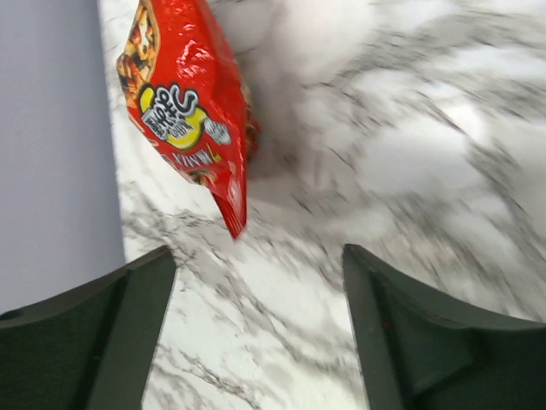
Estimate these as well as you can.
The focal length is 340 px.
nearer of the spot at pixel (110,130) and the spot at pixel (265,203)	The spot at pixel (265,203)
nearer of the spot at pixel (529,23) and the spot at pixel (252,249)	The spot at pixel (529,23)
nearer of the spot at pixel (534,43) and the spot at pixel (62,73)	The spot at pixel (534,43)
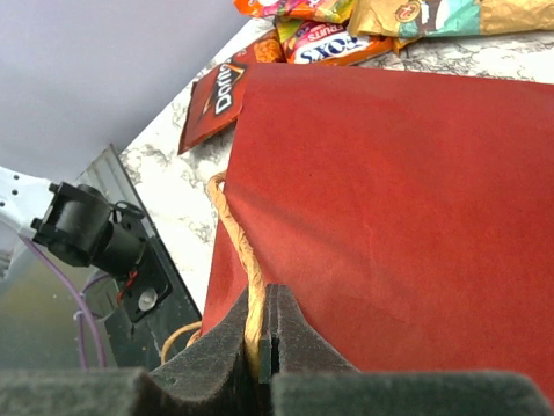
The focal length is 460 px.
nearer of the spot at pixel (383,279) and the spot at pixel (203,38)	The spot at pixel (383,279)
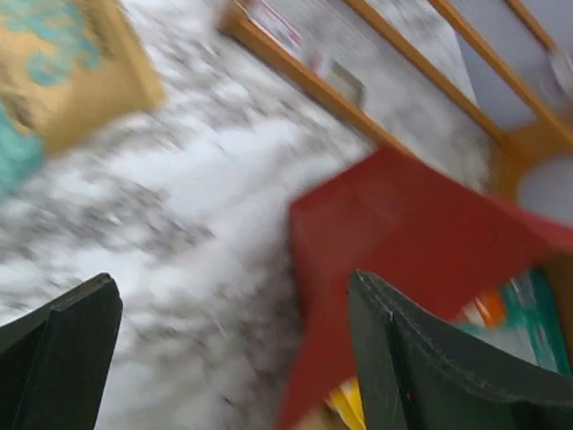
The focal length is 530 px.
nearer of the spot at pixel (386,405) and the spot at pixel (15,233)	The spot at pixel (386,405)
